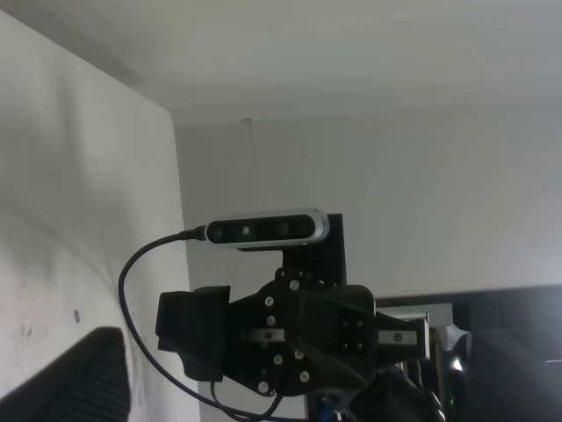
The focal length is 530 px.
Prompt: Does point (70, 160) or point (494, 154) sit farther from the camera?
Response: point (494, 154)

Prompt: Does point (75, 286) or point (543, 234) sit farther from the camera?
Response: point (543, 234)

Prompt: Find the distance between point (494, 154) and point (543, 234). Use mm. Number only.
Response: 166

Prompt: the camera and point (318, 126) more than 400 mm apart? Reply YES or NO.
Response: YES

Prompt: Quick one: depth of point (489, 200)? Use mm. Number only.
Response: 911

Prompt: What depth would a depth sensor at the camera report for point (364, 272)? Use mm. Number only.
Response: 898

Prompt: need distance point (489, 200) to point (70, 160)
Use mm. Number only.
Response: 716

